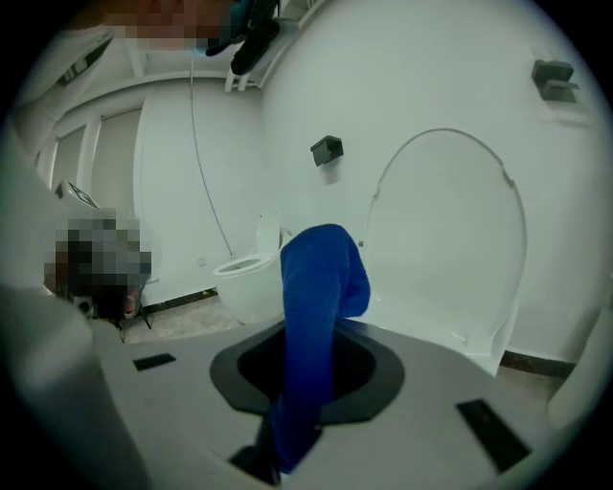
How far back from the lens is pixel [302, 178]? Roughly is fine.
43 in

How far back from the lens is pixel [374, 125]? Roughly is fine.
21 in

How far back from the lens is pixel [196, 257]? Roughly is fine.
52 in

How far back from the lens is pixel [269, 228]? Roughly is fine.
41 in

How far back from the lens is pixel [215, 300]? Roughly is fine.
52 in

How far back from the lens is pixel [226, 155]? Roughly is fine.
53 in

